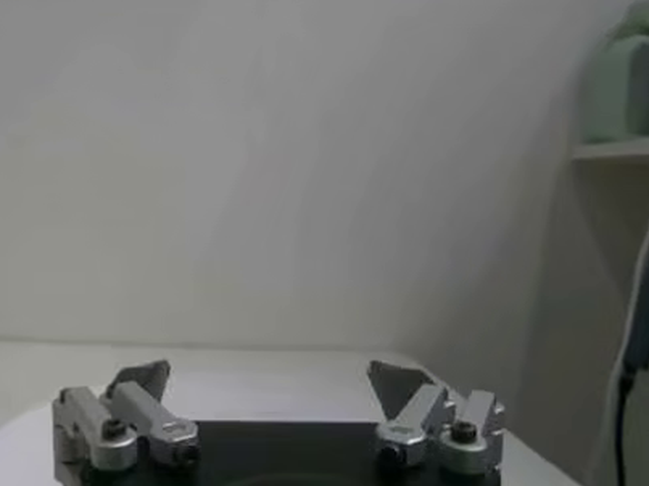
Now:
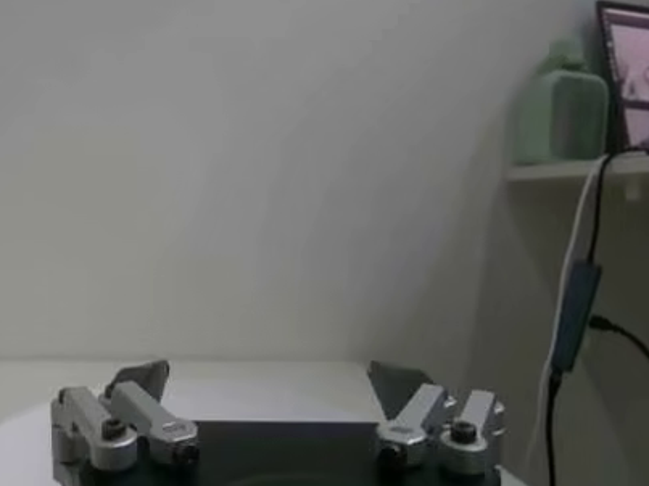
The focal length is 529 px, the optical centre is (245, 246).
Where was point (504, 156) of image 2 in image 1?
[572, 134]
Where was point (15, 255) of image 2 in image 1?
[51, 238]
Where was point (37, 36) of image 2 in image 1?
[72, 13]
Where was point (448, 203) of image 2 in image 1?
[507, 185]
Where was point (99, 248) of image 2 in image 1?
[135, 232]
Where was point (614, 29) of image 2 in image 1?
out of view
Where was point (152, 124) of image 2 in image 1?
[189, 103]
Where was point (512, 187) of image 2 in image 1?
[581, 167]
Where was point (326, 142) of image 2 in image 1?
[373, 120]
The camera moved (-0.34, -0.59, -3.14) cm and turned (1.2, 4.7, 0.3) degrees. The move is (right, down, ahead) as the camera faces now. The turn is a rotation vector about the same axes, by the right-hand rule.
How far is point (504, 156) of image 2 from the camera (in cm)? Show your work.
Match in image 1: (572, 134)
Lens distortion: small
With the camera's turn undone = (572, 134) rotated by (-1.2, -4.7, -0.3) degrees = (513, 149)
Disparity in x = 513 - 504 = 9 px, too small to triangulate
Depth ≈ 75.6 cm
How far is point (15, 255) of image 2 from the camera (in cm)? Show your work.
Match in image 1: (51, 238)
Lens distortion: small
With the camera's turn undone = (51, 238) rotated by (-1.2, -4.7, -0.3) degrees = (0, 250)
Disparity in x = 0 - 15 = -15 px
Pixels from centre = 0 - 245 = -245 px
Depth = (focal length * move right - pixels from centre * move ahead) / disparity = (529 * (-0.34) - (-245) * (-3.14)) / (-15) = (-179.86 - 769.3) / (-15) = -949.16 / (-15) = 63.3 cm
